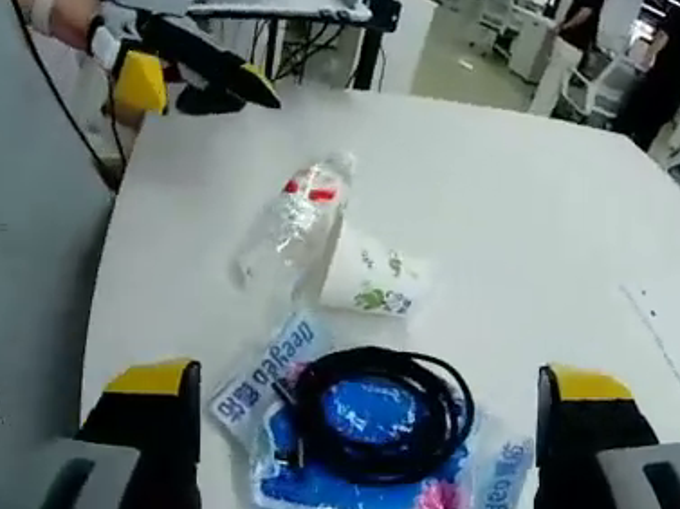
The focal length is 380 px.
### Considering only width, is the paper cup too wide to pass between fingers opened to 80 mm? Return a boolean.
false

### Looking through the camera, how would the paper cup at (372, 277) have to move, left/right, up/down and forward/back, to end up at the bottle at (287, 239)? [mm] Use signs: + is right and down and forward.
-62, -25, 13

